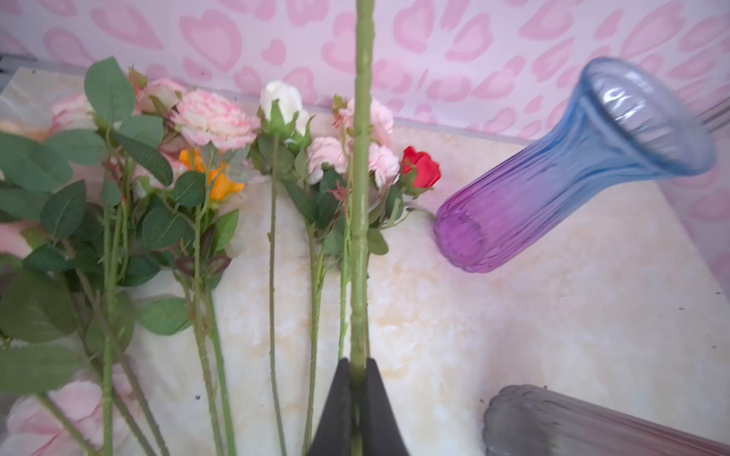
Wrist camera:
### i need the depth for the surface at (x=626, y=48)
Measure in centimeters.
around 38.6 centimeters

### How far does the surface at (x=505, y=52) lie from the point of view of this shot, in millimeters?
around 379 millimeters

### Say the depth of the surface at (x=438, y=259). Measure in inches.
around 13.6 inches

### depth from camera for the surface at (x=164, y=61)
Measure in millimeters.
around 360 millimeters

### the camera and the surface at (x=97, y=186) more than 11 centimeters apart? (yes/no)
yes

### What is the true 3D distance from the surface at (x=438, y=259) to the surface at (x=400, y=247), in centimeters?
around 5.5 centimeters

